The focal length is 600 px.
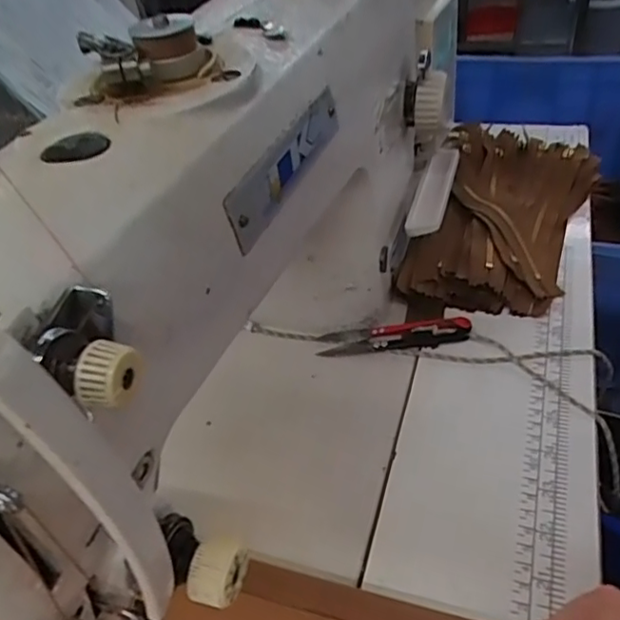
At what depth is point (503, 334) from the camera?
42.0 cm

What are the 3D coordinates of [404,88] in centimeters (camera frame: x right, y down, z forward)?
(6.2, -14.5, 39.7)

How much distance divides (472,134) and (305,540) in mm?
399

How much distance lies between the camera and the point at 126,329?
0.553ft

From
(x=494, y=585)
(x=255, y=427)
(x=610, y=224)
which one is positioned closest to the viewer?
(x=494, y=585)

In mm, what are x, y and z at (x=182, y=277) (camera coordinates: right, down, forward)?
(-41, -10, 191)

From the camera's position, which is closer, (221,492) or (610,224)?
(221,492)

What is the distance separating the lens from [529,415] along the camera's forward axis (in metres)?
0.366

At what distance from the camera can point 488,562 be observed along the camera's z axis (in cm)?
30.3

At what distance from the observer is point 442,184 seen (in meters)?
0.453

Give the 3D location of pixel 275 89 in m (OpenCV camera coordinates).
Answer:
(-0.014, -0.088, 0.242)

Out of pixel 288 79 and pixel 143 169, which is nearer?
pixel 143 169

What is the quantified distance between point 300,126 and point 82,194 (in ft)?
0.367

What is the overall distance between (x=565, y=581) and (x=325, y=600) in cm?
11.7

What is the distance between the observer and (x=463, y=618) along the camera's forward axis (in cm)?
28.4

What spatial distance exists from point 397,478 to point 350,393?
73 mm

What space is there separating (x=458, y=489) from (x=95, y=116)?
0.262m

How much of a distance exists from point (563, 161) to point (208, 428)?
0.380 meters

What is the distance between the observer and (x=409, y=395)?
0.391 m

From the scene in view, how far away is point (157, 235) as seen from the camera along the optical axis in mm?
183

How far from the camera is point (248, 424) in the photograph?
38.5 cm

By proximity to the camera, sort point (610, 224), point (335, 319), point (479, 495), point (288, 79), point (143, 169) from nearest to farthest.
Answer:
point (143, 169), point (288, 79), point (479, 495), point (335, 319), point (610, 224)

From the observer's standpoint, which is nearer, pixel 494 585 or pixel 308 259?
pixel 494 585
